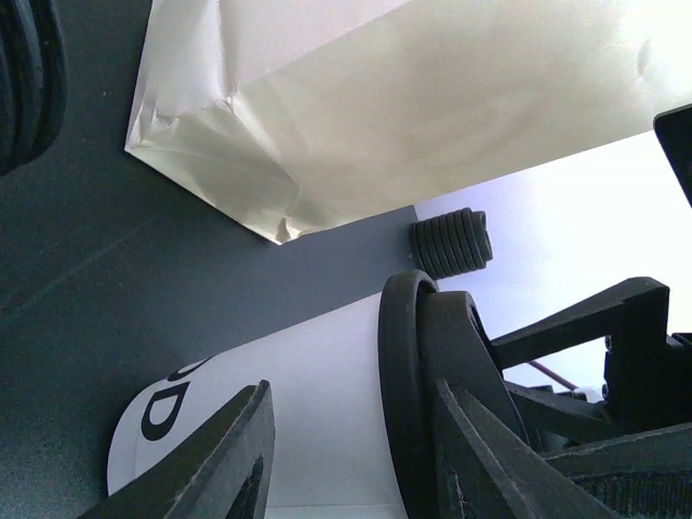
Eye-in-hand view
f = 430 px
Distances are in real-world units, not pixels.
est. distance the point at <55, 176> to the point at <20, 431> = 83 mm
measured distance the point at <496, 173> to the point at <324, 486> = 167 mm
the point at <324, 486> z distance from camera = 95 mm
camera range to the point at <311, 165> = 196 mm
the point at <266, 275> distance from viewpoint = 251 mm
which nearer the point at <55, 176> or the point at <229, 158> = the point at <55, 176>
the point at <20, 431> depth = 120 mm
